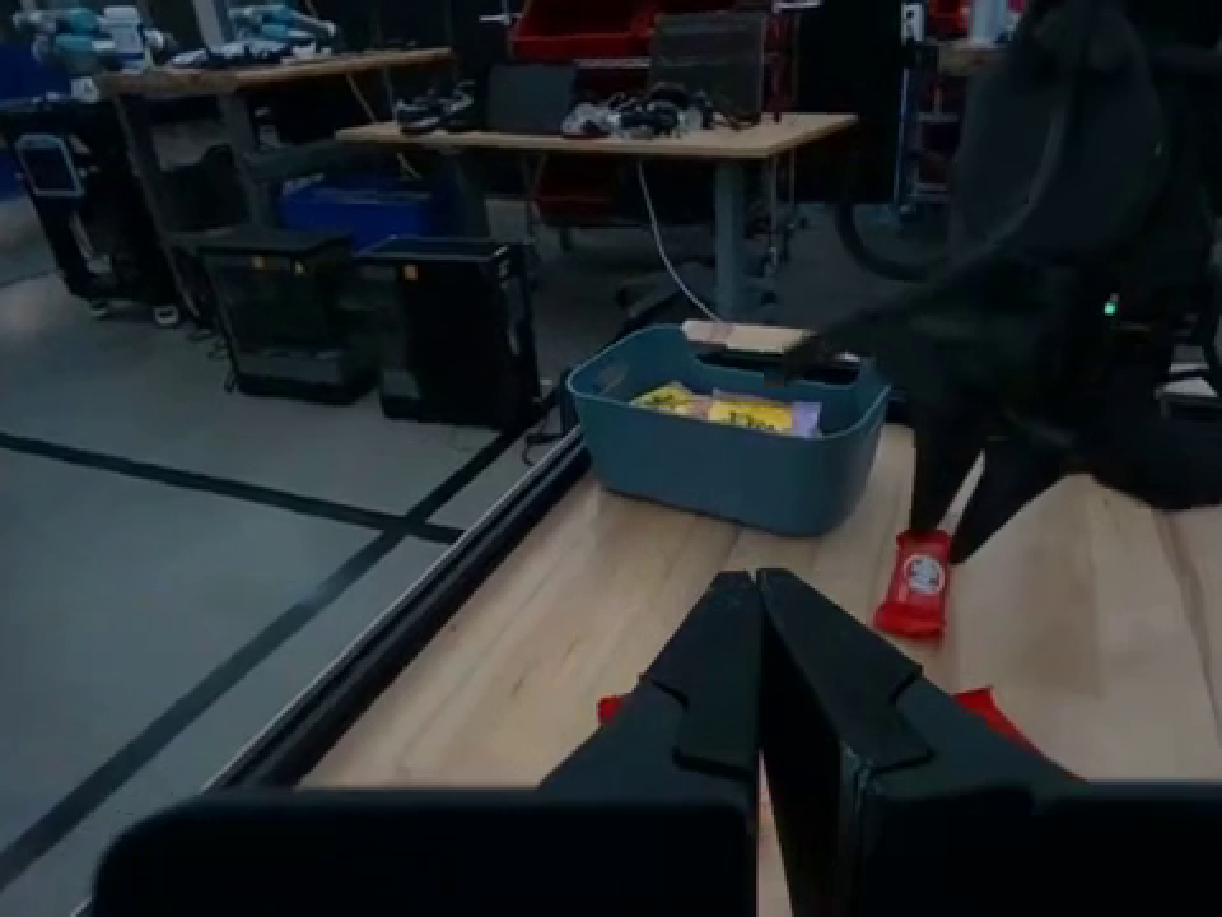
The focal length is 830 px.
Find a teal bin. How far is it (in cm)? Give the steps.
Position in the image: (777, 482)
Edge pixels: (573, 398), (872, 461)
Size in pixels = √((872 - 573)² + (461 - 398)²) = 306 px
Real size ≈ 19.6 cm
Depth = focal length · real size / size in pixels = 830 · 19.6 / 306 = 53.2 cm
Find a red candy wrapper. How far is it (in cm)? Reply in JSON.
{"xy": [912, 607], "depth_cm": 43.3}
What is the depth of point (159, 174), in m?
3.166
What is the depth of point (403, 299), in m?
2.445
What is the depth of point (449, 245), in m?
2.473
